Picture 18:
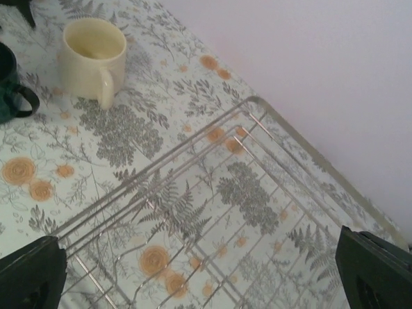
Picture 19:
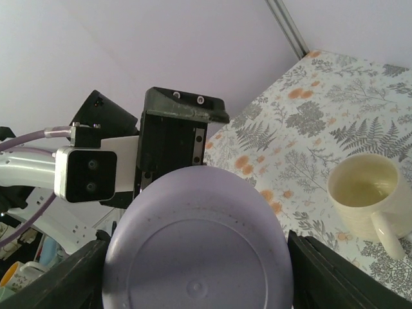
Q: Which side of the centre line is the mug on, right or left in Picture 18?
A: left
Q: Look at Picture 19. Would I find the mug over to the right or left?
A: right
